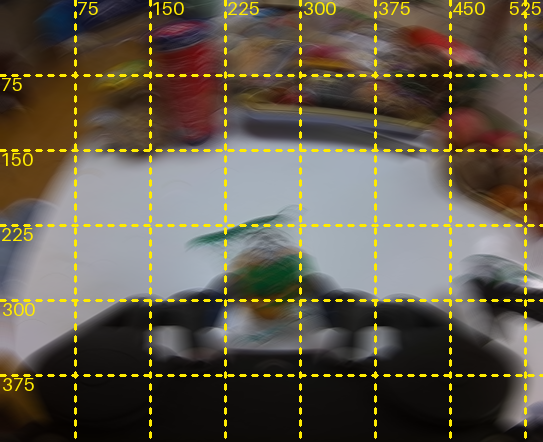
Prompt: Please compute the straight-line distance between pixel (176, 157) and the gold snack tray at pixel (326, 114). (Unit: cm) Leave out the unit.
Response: 20.0

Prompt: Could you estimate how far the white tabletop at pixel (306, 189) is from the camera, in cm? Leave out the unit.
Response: 29.0

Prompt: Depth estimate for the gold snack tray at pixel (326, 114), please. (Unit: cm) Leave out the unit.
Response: 28.9

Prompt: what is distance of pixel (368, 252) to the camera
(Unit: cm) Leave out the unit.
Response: 25.3

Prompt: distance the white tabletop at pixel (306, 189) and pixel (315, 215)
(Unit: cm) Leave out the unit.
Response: 3.5

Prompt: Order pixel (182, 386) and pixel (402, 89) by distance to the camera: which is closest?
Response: pixel (182, 386)

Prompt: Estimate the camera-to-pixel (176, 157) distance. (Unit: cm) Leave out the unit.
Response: 31.2

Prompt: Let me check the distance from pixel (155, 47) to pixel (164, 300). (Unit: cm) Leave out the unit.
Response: 25.7

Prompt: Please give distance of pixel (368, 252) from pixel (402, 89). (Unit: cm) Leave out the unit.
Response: 25.8

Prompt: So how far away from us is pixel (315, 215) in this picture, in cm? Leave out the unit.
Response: 27.3

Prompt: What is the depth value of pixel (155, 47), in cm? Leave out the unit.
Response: 19.2

